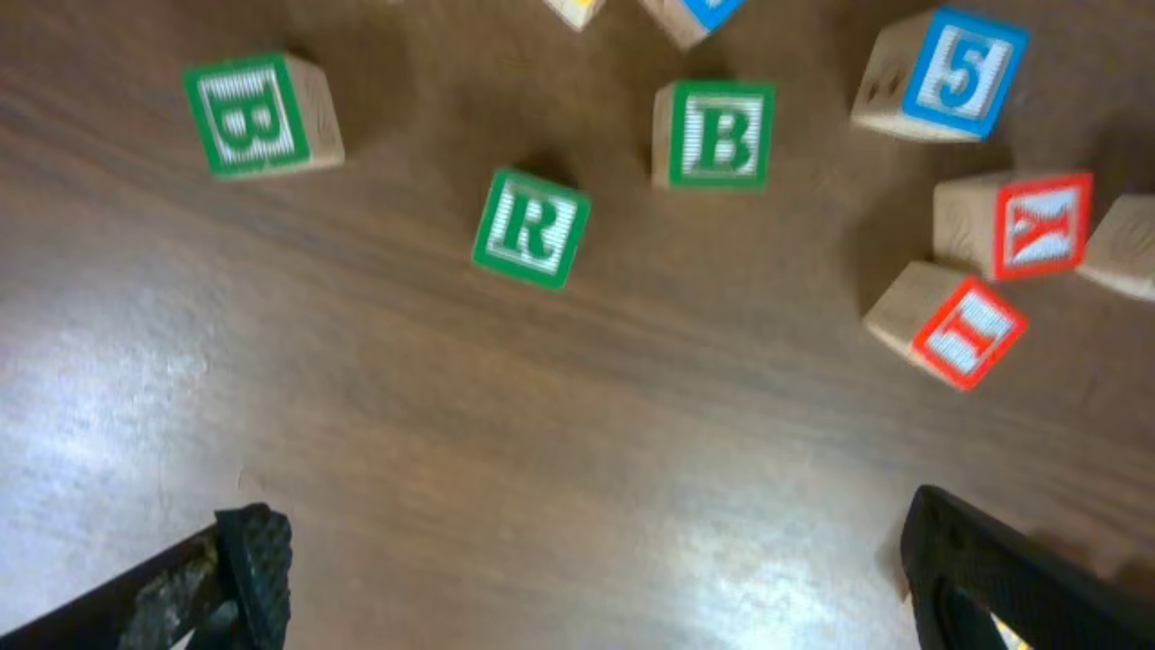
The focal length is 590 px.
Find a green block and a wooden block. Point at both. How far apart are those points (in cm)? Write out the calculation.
Green block: pixel (535, 219), depth ≈ 17.7 cm
Wooden block: pixel (941, 318), depth ≈ 19.2 cm
Gap in the image plane ≈ 13.6 cm
Depth gap = 19.2 - 17.7 = 1.5 cm
Total distance = √(gap in the image plane² + depth gap²) = √(13.6² + 1.5²) = 13.7 cm
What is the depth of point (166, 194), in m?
0.201
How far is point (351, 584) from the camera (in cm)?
24.7
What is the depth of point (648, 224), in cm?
21.0
